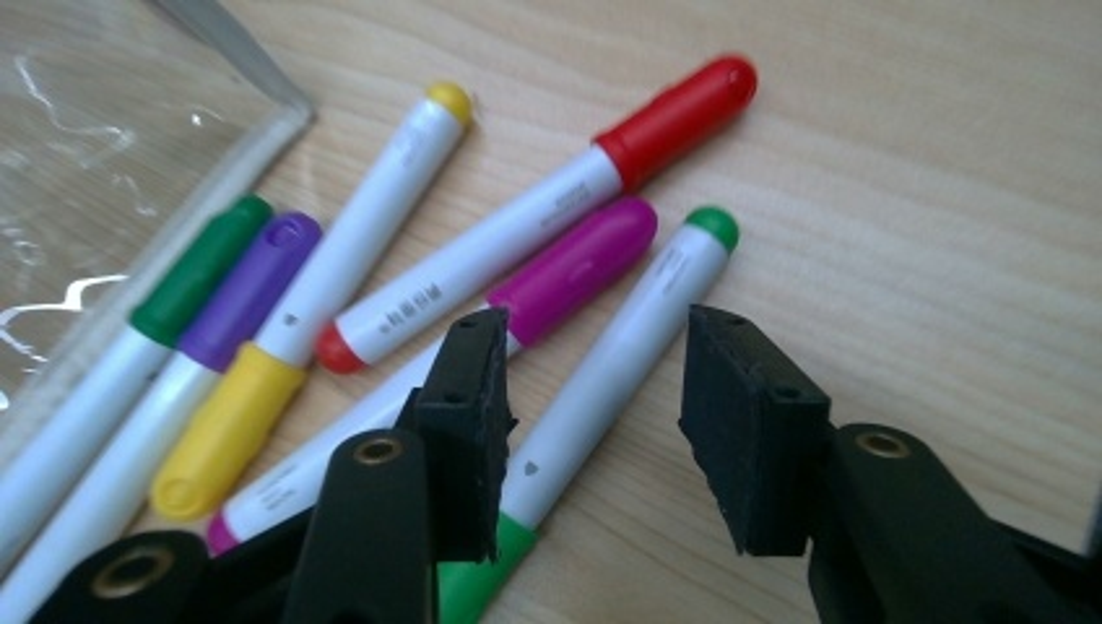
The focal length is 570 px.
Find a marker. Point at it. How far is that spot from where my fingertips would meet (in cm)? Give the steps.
Where the fingertips would meet: pixel (594, 344), depth: about 11.2 cm
Marker: pixel (703, 102), depth: about 14.7 cm
Ahead = object depth - fingertip depth = 14.7 - 11.2 = 3.5 cm
Right of the fingertips: about 3.1 cm
Down from the fingertips: about -6.1 cm
Total distance = sqrt(ahead^2 + right^2 + down^2) = sqrt(3.5^2 + 3.1^2 + (-6.1)^2) = 7.7 cm
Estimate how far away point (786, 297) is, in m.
0.145
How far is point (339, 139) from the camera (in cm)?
17.6
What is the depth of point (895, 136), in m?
0.152
